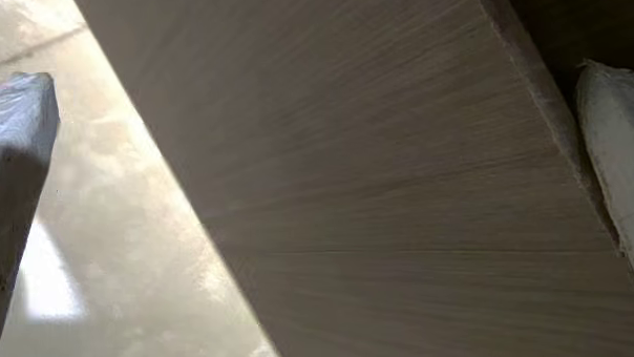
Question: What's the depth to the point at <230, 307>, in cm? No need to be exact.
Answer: 56cm, roughly.

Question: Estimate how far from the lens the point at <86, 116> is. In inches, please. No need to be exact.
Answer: 21in or so.

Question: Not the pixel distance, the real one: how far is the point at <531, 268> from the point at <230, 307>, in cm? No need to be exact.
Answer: Best guess: 43cm.

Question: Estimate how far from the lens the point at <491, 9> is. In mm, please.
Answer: I'd say 129mm.

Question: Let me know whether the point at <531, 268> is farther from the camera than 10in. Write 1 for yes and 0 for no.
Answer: 0

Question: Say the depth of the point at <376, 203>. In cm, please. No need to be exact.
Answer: It's about 19cm away.

